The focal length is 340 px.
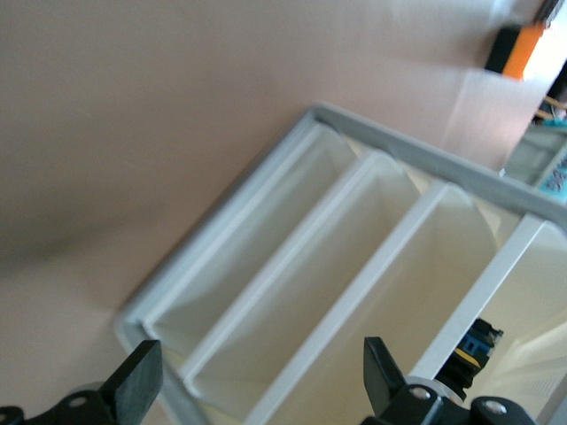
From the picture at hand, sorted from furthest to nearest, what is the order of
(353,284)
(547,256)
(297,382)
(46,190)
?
(547,256) > (353,284) > (297,382) > (46,190)

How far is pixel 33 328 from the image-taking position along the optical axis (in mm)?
260

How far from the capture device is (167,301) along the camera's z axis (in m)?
0.323

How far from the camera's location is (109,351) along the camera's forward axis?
33.0 centimetres

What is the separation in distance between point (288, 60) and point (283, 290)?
0.660ft

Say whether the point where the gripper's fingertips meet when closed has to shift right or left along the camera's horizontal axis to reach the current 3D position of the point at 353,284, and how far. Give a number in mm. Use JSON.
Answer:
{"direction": "right", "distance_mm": 62}

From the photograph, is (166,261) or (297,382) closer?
(297,382)

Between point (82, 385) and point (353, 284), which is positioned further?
point (82, 385)

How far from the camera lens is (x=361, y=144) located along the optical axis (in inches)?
12.85

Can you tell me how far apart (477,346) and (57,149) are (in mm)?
351

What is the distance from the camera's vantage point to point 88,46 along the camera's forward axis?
0.192 m

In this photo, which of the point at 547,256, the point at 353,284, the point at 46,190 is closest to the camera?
the point at 46,190

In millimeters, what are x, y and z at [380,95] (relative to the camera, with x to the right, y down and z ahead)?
(117, -151, 425)

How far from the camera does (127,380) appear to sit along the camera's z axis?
11.8cm

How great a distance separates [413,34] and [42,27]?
38.0cm

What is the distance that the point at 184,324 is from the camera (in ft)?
1.113

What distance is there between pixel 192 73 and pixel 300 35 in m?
0.107

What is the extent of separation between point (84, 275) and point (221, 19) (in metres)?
0.219

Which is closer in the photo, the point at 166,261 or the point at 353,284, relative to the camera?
the point at 353,284

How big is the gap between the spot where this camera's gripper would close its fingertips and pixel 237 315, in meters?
0.129

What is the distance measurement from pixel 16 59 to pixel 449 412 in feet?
0.797

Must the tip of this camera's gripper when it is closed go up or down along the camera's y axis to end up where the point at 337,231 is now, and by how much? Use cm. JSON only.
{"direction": "up", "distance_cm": 4.8}

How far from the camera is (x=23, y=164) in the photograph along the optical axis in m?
0.200

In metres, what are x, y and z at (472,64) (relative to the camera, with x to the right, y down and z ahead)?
(0.312, -0.255, 0.570)

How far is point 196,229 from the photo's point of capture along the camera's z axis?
1.070 ft

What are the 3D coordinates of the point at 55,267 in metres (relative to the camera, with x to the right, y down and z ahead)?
(-0.168, 0.037, 0.247)

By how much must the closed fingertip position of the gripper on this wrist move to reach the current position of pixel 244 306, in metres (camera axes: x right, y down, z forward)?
(-0.025, 0.014, 0.126)
